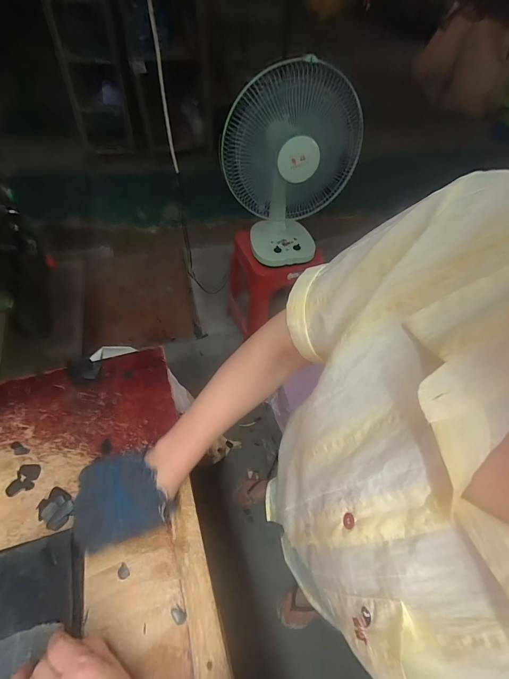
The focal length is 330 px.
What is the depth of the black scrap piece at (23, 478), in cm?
43.2
